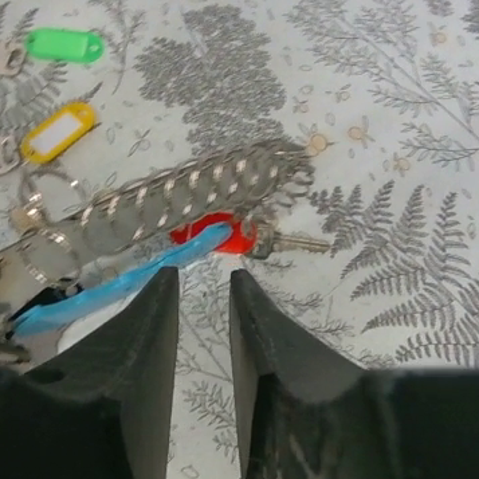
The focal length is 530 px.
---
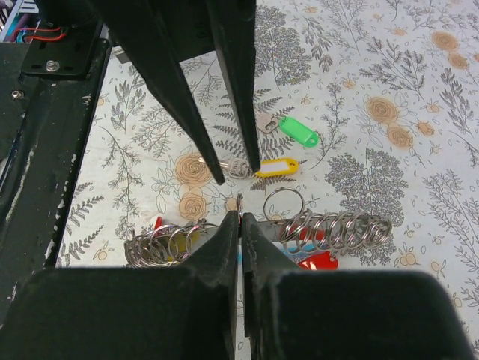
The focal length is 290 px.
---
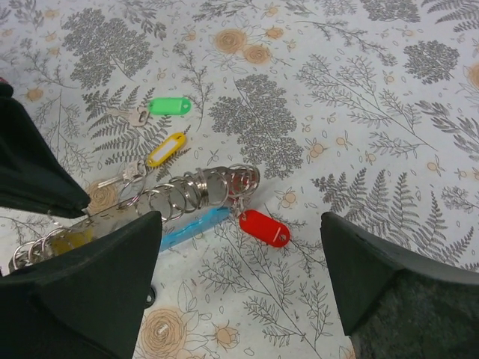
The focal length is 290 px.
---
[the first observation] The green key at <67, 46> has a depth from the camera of 326 millimeters.
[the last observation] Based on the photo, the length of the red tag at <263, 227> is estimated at 50 millimeters.
